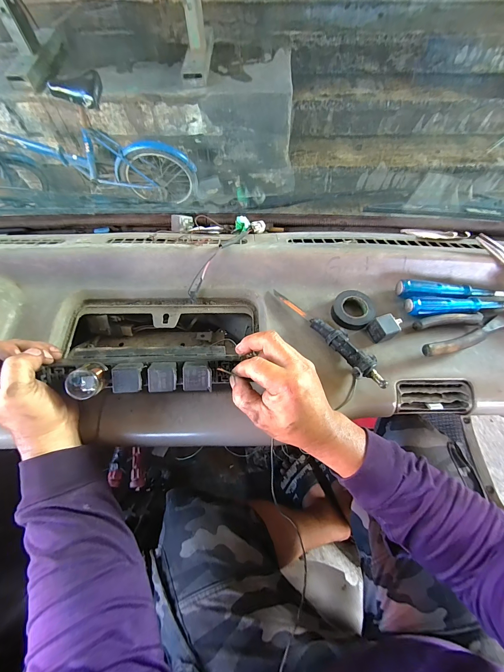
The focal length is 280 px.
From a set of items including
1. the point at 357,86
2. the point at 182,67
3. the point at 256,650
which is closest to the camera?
the point at 256,650

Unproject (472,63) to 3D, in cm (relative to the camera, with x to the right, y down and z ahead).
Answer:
(121.4, -150.1, 156.3)

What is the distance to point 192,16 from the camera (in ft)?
4.297

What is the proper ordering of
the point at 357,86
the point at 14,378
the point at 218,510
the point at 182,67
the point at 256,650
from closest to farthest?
the point at 14,378 → the point at 256,650 → the point at 218,510 → the point at 182,67 → the point at 357,86

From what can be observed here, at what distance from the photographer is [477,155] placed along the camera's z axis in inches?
64.53

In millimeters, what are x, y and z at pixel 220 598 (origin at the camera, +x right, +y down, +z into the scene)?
(-43, 364, 393)

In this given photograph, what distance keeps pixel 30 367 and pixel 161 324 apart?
179mm

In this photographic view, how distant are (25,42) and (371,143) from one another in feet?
6.239

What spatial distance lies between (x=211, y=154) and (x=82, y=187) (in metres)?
0.883

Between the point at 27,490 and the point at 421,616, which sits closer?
the point at 27,490

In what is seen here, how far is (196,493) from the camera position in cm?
52.5

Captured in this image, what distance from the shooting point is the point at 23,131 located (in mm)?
1578

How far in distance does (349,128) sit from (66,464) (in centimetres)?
216.6

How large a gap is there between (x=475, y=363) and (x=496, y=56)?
2.116 metres

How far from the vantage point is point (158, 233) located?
0.478 m

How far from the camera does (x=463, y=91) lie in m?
1.632

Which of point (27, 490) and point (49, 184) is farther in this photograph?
point (49, 184)

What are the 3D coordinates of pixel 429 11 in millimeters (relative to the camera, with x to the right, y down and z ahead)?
(1005, -1836, 1606)

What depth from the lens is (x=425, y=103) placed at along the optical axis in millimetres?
1580

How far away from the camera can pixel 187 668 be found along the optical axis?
14.28 inches

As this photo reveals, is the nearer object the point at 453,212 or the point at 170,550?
the point at 170,550

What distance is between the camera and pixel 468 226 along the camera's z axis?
0.523 m

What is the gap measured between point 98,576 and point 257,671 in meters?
0.249
